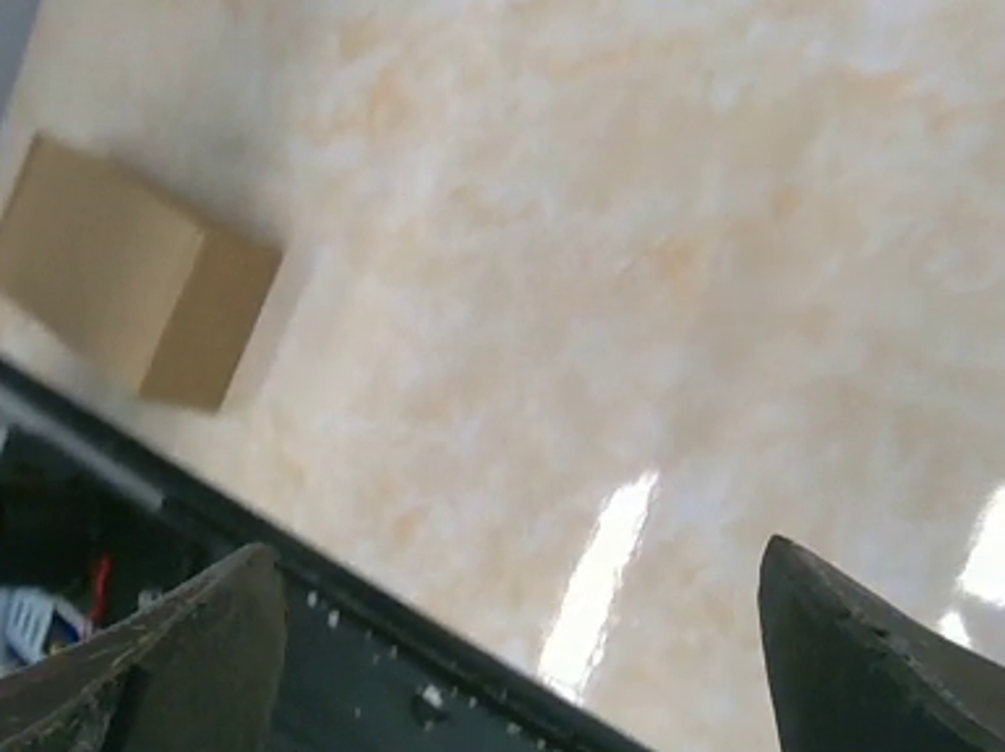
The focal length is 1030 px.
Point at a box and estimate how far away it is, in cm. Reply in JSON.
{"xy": [157, 291], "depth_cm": 50.2}
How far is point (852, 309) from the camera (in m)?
0.364
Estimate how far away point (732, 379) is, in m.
0.385
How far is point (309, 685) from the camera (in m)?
0.472
